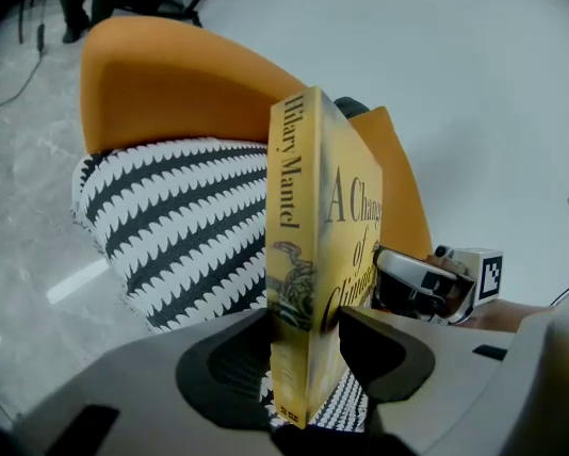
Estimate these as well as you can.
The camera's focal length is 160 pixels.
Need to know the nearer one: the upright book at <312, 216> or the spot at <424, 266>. The nearer one is the upright book at <312, 216>.
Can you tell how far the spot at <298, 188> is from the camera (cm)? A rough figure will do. It's roughly 7 centimeters from the lens.
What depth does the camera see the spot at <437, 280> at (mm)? I'd say 126 millimeters.
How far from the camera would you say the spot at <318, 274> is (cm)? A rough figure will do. I'd say 7 centimeters.
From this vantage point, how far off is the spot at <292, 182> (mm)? Looks like 74 millimeters.
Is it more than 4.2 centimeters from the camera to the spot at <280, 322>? Yes
